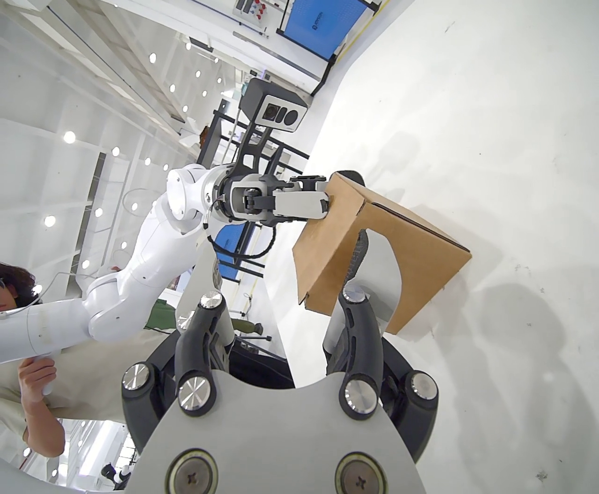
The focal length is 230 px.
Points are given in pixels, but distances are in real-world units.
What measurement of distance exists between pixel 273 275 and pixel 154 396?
493 mm

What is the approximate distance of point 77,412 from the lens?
1.915 feet

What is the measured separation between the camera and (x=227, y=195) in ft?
0.83

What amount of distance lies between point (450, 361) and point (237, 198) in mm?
216

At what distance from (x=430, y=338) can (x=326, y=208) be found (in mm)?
114

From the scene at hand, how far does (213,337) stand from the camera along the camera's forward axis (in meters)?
0.08

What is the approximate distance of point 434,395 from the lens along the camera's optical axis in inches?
2.46

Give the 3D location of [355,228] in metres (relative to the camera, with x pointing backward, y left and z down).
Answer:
(-0.128, -0.038, -0.008)

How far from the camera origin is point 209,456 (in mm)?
46

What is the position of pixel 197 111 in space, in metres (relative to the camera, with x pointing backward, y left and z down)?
(-4.625, 1.914, -2.753)

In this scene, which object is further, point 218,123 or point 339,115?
point 218,123

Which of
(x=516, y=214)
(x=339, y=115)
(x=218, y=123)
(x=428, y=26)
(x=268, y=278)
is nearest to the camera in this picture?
(x=516, y=214)

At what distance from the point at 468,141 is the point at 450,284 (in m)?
0.11

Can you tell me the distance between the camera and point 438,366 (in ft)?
0.43

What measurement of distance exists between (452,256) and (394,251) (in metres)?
0.04

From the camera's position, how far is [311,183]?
0.24m

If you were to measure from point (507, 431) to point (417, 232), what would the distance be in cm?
10.3

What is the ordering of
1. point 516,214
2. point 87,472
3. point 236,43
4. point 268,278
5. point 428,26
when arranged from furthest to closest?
point 87,472
point 236,43
point 268,278
point 428,26
point 516,214

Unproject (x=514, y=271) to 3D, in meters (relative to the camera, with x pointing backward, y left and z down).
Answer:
(-0.111, -0.122, 0.015)

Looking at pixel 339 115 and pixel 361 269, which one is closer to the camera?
pixel 361 269

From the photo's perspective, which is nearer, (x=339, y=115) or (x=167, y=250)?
(x=167, y=250)

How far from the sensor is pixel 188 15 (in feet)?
8.18

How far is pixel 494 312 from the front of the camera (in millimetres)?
114
